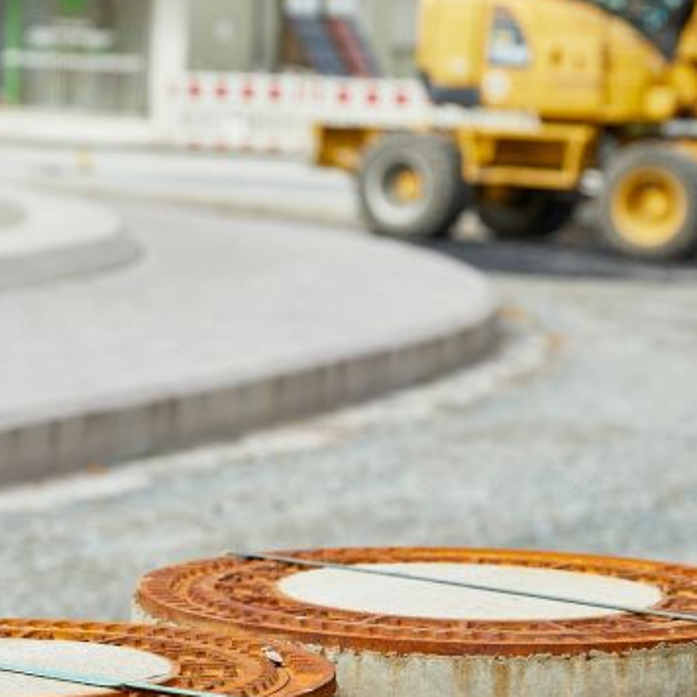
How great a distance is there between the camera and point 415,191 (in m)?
24.2

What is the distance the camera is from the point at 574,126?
78.6 feet

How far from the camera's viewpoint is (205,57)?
1662 inches

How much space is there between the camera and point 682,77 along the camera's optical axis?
78.1 ft

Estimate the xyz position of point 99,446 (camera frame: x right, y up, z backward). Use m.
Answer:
(-0.99, -0.39, -11.23)

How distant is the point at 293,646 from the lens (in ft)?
11.6

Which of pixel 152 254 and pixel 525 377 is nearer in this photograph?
pixel 525 377

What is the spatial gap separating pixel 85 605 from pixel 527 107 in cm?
1591

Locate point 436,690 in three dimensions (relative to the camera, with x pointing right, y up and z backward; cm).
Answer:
(11, -42, -351)

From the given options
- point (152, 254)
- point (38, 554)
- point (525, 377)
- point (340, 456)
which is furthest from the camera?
point (152, 254)

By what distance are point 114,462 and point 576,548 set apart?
232 centimetres

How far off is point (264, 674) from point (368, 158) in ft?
69.6

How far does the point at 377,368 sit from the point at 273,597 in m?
9.95

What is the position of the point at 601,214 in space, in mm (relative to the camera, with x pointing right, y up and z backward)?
(2079, 1096, -23302)

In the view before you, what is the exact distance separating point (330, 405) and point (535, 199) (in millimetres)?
12612

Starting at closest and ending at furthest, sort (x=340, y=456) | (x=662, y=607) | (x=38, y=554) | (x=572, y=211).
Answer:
(x=662, y=607) < (x=38, y=554) < (x=340, y=456) < (x=572, y=211)

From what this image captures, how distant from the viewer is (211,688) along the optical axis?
324 cm

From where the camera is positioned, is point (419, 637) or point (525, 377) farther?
point (525, 377)

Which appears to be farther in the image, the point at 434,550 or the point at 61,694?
the point at 434,550

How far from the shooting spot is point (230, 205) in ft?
90.5

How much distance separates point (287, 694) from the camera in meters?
3.20

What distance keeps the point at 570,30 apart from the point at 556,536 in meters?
14.1

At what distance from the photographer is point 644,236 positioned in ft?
75.0
